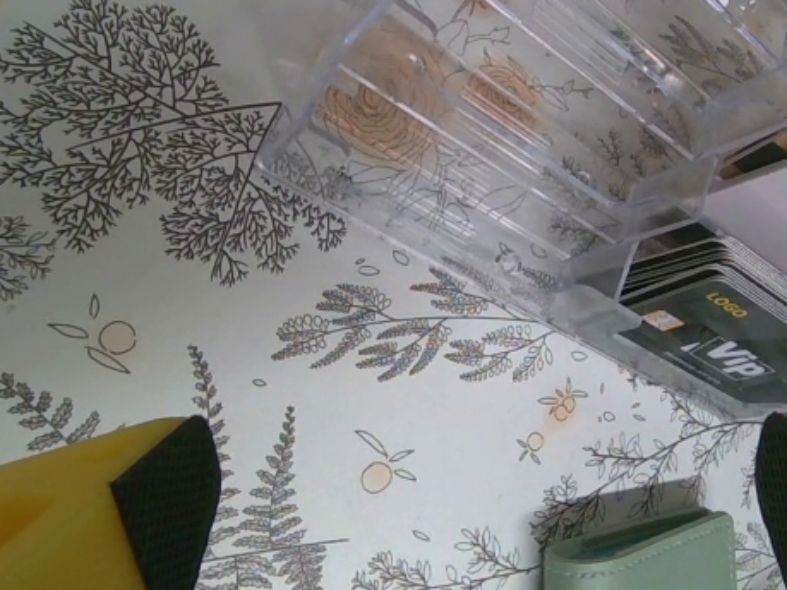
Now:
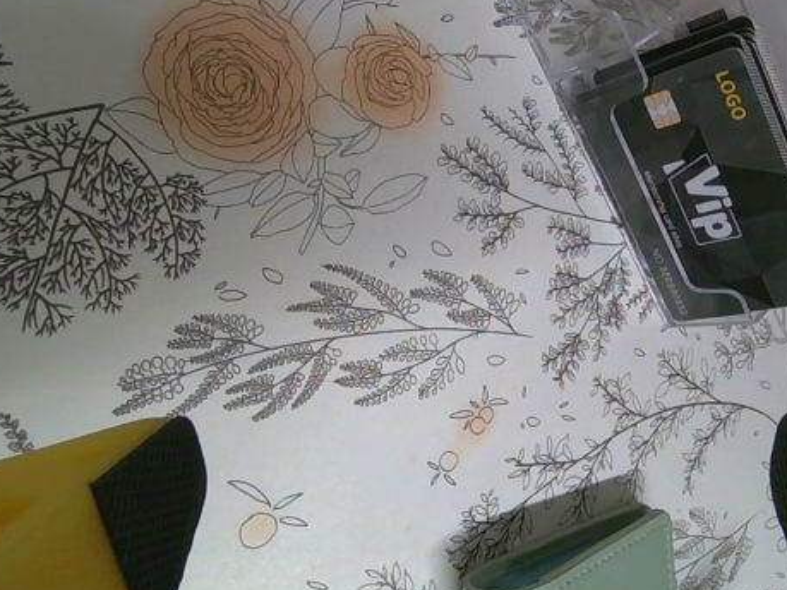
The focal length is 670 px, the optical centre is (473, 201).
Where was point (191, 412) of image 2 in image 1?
[329, 367]
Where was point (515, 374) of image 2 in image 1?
[594, 371]
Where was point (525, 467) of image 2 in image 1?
[600, 457]
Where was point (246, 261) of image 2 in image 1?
[380, 243]
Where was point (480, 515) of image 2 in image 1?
[560, 496]
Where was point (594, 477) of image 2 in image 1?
[660, 477]
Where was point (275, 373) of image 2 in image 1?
[398, 341]
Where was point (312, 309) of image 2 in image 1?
[430, 290]
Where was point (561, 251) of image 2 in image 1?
hidden
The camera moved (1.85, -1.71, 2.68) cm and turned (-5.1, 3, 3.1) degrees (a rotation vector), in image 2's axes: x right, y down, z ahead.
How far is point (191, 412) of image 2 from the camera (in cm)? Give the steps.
In image 1: (329, 367)
Lens distortion: small
With the camera's turn undone = (329, 367) rotated by (5.1, -3, -3.1) degrees = (302, 315)
Disparity in x = 302 - 191 = 111 px
Pixels from centre = 302 - 473 = -171 px
Depth = (focal length × move right - pixels from centre × move ahead) / disparity = (670 × 1.85 - (-171) × 2.68) / 111 = (1239.5 - (-458.28)) / 111 = 1697.78 / 111 = 15.3 cm
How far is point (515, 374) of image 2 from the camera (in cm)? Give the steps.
In image 1: (594, 371)
Lens distortion: small
With the camera's turn undone = (594, 371) rotated by (5.1, -3, -3.1) degrees = (563, 302)
Disparity in y = 302 - 374 = -72 px
Pixels from centre = 302 - 201 = 101 px
Depth = (focal length × move down - pixels from centre × move ahead) / disparity = (670 × (-1.71) - 101 × 2.68) / (-72) = (-1145.7 - 270.68) / (-72) = -1416.38 / (-72) = 19.7 cm
